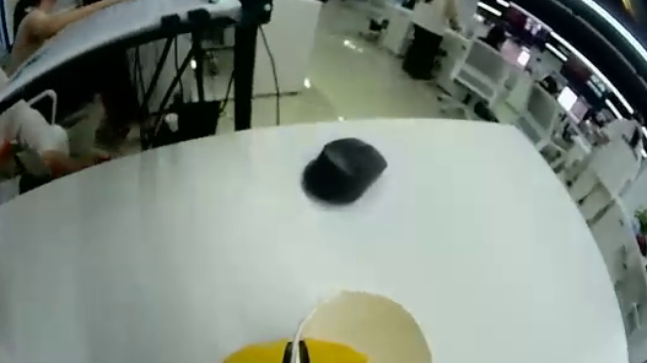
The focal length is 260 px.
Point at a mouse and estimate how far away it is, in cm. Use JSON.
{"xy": [344, 171], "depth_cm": 23.2}
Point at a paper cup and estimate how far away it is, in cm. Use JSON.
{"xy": [376, 345], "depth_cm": 10.7}
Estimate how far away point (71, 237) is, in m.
0.18
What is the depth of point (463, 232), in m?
0.26
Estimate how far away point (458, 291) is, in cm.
21.1
